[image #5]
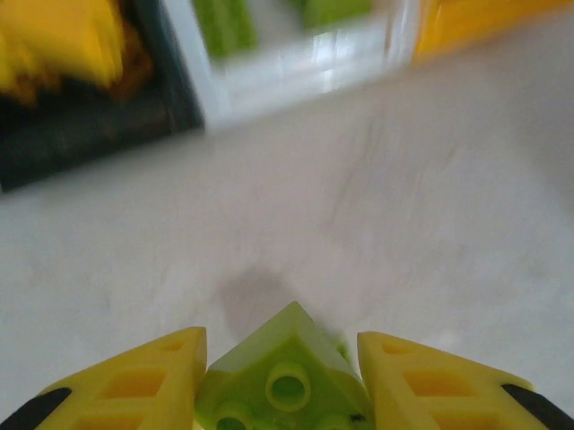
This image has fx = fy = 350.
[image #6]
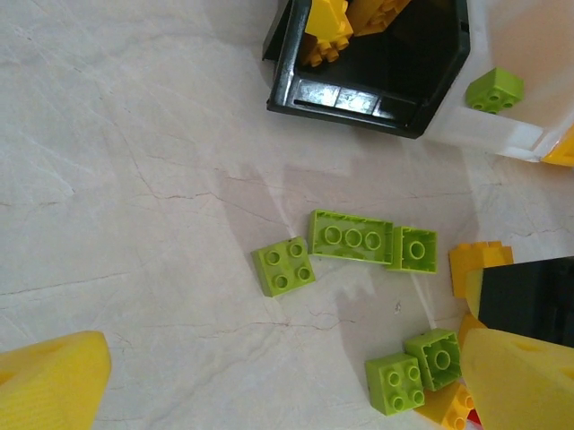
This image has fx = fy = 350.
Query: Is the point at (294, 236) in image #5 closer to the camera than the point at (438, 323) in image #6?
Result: yes
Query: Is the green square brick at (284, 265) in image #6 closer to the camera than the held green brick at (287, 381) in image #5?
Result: no
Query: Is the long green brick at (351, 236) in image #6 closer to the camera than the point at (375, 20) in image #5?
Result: no
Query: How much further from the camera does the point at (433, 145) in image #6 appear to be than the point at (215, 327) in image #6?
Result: 7.9 cm
